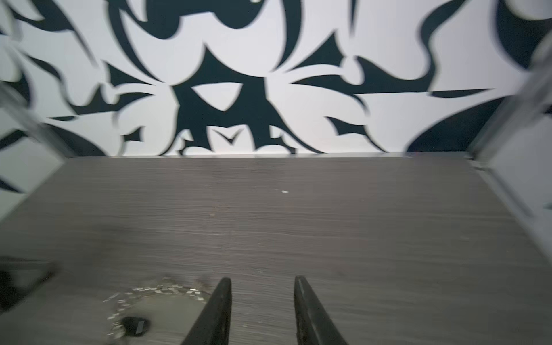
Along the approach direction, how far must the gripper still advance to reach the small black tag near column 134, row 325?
10.5 cm

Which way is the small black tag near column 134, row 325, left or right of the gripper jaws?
left

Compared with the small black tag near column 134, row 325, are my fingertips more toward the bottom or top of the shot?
top

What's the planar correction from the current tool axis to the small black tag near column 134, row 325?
left 19.4 cm; down 23.6 cm

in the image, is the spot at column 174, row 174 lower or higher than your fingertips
higher

